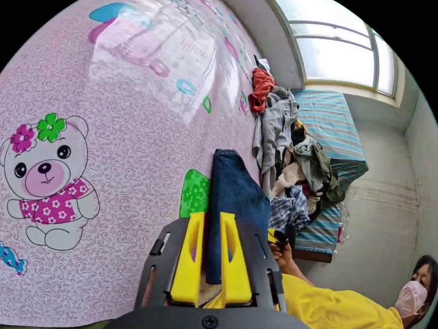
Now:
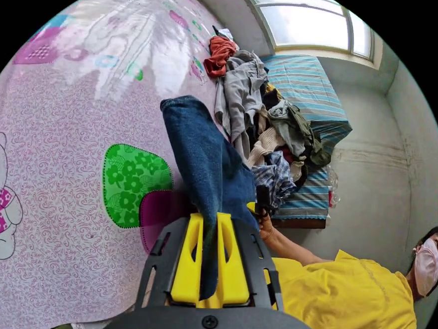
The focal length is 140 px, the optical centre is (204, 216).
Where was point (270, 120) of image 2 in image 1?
[295, 156]
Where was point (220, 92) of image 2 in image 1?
[258, 127]
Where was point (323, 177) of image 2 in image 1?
[336, 213]
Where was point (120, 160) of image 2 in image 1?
[191, 182]
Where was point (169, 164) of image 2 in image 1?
hidden
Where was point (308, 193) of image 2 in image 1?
[319, 227]
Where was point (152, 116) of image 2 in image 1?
[212, 147]
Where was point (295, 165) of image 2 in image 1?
[312, 200]
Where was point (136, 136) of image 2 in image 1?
[202, 164]
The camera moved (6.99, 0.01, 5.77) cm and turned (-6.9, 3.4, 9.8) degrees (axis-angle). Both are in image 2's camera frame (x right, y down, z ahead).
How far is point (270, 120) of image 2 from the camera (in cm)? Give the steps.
In image 1: (295, 156)
Lens distortion: too large to triangulate
Estimated depth: about 68.6 cm
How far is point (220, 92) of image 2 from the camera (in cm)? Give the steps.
In image 1: (258, 127)
Lens distortion: too large to triangulate
Estimated depth: about 40.2 cm
